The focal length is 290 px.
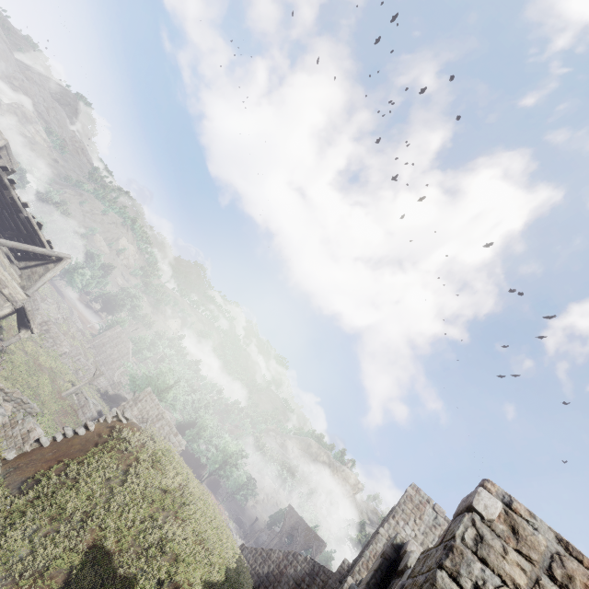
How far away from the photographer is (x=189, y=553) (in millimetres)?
7188

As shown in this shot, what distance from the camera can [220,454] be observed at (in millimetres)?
51188

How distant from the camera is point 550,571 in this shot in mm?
2820

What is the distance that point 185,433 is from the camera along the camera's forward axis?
5084cm

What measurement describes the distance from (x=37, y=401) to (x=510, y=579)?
86.6 ft

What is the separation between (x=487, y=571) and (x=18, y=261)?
3151cm

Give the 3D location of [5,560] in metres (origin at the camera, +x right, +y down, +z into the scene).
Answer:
(-5.58, 5.15, 5.69)

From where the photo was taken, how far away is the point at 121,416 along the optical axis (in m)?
9.80

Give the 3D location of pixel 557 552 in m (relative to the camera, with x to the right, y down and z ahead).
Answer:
(2.61, 2.57, 2.93)

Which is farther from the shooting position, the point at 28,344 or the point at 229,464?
the point at 229,464

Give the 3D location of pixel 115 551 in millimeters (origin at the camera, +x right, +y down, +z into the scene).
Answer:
(-3998, 5746, 6578)

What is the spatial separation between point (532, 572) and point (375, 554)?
15.5 metres

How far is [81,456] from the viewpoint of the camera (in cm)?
840

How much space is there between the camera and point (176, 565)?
6738 mm

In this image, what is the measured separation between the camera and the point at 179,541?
7.33m

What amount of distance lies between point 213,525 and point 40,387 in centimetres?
2224

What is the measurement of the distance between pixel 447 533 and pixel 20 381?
26.0 meters

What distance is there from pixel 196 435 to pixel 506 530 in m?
55.7

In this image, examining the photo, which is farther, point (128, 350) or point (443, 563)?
point (128, 350)

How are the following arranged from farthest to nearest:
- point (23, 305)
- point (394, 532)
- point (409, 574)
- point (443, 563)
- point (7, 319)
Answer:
point (7, 319) → point (23, 305) → point (394, 532) → point (409, 574) → point (443, 563)

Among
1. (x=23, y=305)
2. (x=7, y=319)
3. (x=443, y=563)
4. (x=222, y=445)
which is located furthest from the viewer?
(x=222, y=445)

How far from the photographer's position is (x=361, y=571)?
14.0 meters

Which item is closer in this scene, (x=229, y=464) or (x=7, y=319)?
(x=7, y=319)
